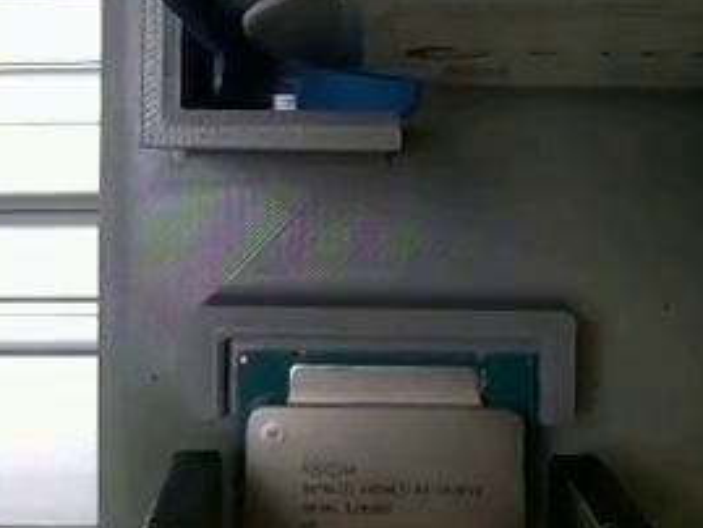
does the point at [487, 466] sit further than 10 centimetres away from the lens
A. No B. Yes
B
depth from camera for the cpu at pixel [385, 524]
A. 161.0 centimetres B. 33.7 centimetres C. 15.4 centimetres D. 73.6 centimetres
C
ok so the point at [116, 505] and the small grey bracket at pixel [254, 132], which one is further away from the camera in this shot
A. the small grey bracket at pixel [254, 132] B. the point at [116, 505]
B
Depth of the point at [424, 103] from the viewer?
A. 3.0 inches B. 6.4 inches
B
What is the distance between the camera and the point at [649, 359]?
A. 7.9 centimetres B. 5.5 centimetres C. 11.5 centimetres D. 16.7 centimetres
D
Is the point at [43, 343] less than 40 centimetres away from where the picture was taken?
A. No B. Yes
B
